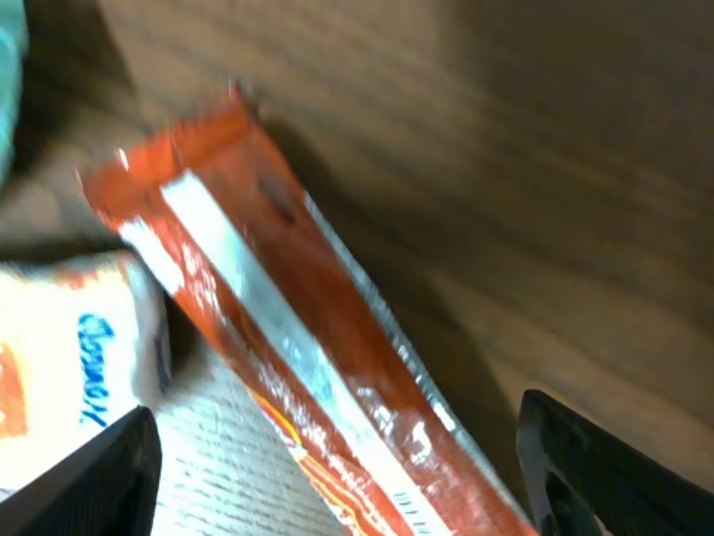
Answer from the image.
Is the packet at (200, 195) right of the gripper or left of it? left
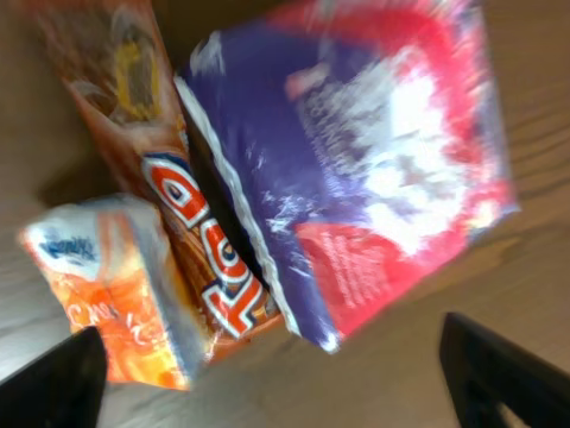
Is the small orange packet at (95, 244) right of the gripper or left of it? left
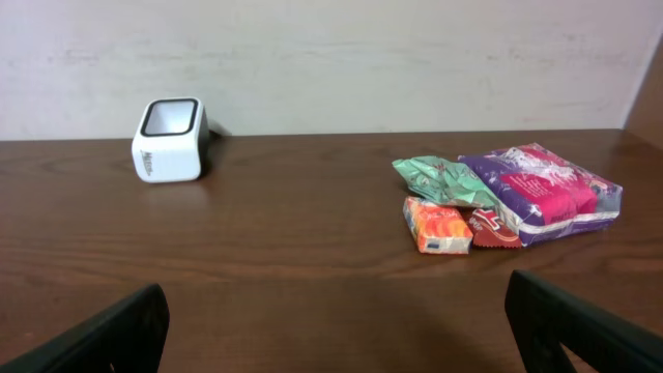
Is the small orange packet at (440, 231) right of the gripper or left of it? right
